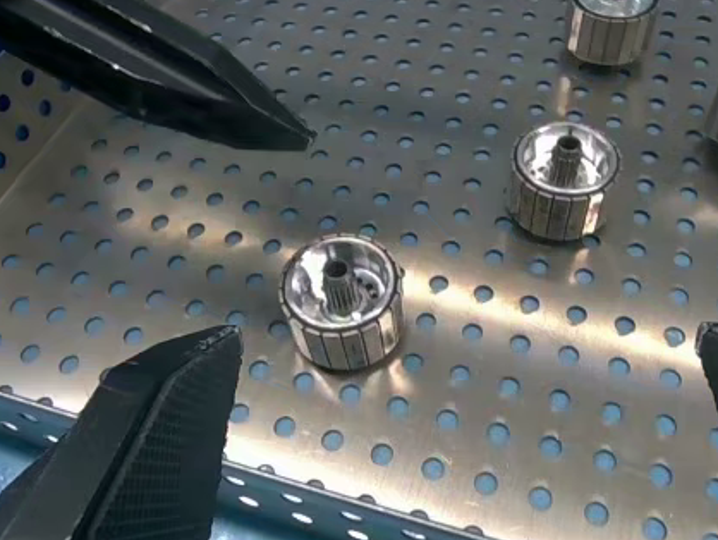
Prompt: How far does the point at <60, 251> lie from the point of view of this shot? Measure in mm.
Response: Around 258mm

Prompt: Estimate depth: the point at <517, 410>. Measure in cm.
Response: Around 20.7cm

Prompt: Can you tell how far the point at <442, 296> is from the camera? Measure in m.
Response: Around 0.234m

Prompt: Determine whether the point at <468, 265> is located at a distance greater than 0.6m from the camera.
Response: No

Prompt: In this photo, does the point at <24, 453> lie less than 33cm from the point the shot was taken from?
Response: Yes

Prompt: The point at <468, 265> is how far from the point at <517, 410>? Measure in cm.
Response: Around 5.6cm

